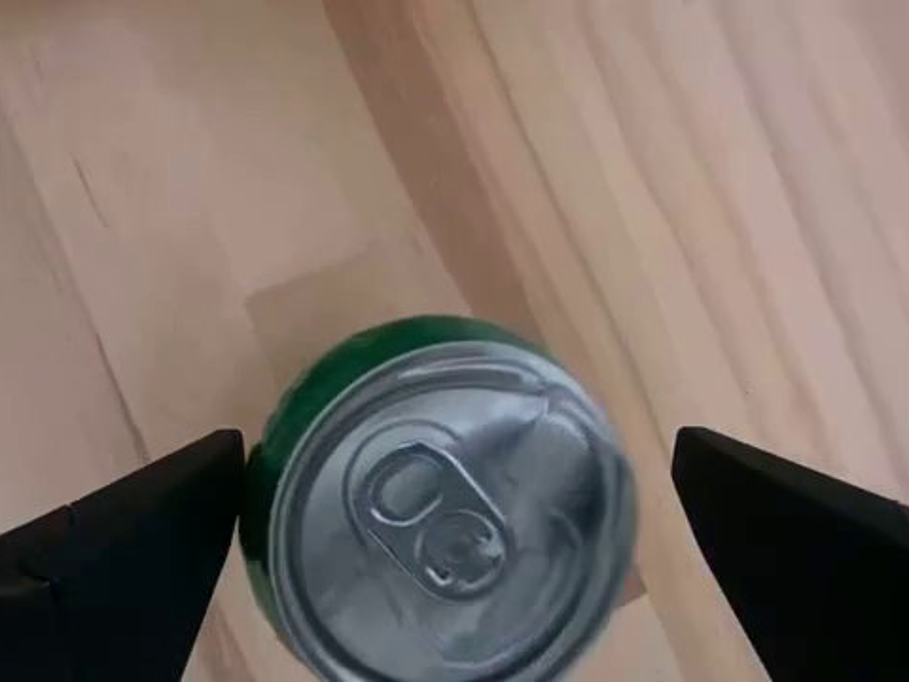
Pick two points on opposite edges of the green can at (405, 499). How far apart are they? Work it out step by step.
Physical size: about 6.1 cm
Opposite edges: (247, 499), (633, 499)
Size in the image = 633 - 247 = 386 px
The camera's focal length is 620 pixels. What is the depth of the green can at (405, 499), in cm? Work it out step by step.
Depth = focal length * physical size / size in the image = 620 * 6.1 / 386 = 9.8 cm
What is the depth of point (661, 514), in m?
0.22
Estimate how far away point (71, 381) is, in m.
0.19
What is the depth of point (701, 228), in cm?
23.2
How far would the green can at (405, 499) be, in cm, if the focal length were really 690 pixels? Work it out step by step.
Depth = focal length * physical size / size in the image = 690 * 6.1 / 386 = 10.9 cm
